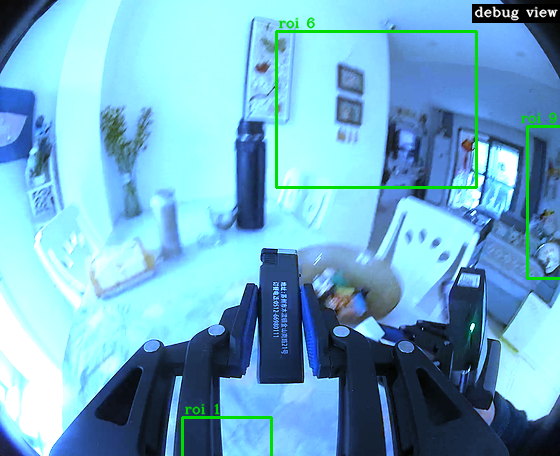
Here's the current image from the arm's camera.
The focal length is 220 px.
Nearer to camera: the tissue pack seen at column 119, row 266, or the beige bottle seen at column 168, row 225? the tissue pack
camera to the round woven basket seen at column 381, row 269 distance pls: 0.476m
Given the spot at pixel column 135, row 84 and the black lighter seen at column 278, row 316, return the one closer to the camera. the black lighter seen at column 278, row 316
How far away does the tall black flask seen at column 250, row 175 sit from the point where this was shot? 0.676m
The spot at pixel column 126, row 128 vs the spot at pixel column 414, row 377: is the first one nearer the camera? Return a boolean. false
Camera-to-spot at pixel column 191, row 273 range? 0.523m
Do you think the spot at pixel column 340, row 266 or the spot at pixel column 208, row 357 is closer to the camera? the spot at pixel column 208, row 357
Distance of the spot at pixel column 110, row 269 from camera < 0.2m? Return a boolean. false
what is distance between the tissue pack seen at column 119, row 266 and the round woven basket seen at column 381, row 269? 0.641m
